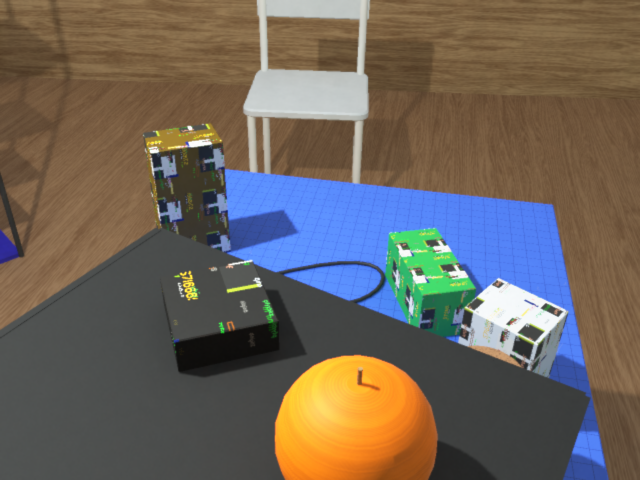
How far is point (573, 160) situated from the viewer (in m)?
2.999

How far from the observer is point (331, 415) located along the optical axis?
308 millimetres

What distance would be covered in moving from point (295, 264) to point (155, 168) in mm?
230

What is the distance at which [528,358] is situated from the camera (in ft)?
2.036

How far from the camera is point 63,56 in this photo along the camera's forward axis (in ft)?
12.066

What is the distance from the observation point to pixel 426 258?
804 millimetres

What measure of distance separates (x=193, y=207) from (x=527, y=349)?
467 mm

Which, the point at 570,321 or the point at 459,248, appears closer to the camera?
the point at 570,321

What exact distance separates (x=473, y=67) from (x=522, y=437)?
3.442 m

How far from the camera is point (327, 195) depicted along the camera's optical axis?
1.068 meters

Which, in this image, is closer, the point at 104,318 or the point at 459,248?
the point at 104,318

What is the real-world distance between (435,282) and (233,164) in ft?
7.346

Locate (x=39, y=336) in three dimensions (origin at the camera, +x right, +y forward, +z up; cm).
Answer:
(-19.6, 45.6, -6.7)

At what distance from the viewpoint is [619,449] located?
5.435 ft

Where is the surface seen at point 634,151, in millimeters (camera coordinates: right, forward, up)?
(1487, 3088, 418)

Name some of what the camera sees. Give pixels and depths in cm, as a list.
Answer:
- box (219, 315): 43.5 cm

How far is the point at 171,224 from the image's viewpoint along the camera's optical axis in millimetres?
870

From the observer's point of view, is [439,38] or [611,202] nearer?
[611,202]
